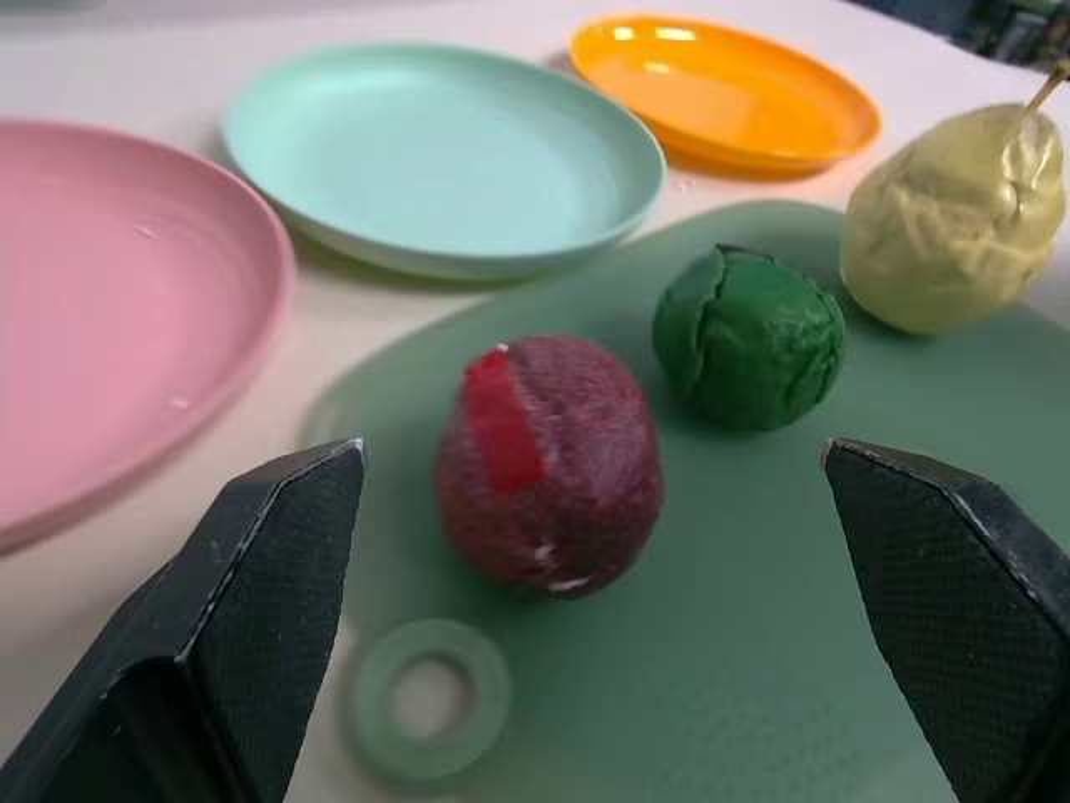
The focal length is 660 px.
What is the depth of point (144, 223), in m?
0.240
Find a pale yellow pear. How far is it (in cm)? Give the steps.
Location: (953, 225)
Edges: (909, 144), (1014, 301)
Size in the image = √((1014 - 909)² + (301 - 144)²) = 189 px
Actual size ≈ 6.9 cm
Depth = focal length · actual size / size in the image = 660 · 6.9 / 189 = 24.1 cm
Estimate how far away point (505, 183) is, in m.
0.311
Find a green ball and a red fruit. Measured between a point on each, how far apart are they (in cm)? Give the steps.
Green ball: pixel (748, 335), depth ≈ 18.9 cm
Red fruit: pixel (547, 472), depth ≈ 13.8 cm
Offset across the image ≈ 6.8 cm
Depth offset = 18.9 - 13.8 = 5.1 cm
Distance = √(offset across the image² + depth offset²) = √(6.8² + 5.1²) = 8.5 cm
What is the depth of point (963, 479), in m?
0.076
